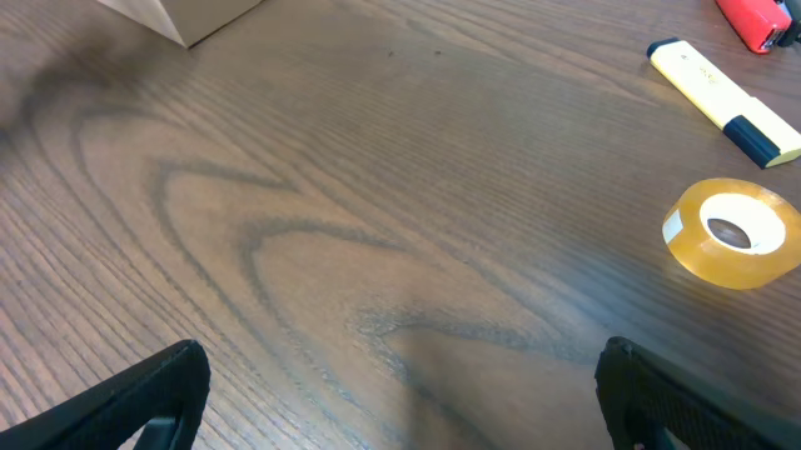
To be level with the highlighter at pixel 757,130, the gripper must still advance 16.3 centimetres.
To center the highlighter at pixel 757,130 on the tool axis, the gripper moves 20.7 centimetres to the right and 2.3 centimetres up.
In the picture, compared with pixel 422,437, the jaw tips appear higher.
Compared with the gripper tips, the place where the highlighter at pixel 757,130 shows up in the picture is higher.
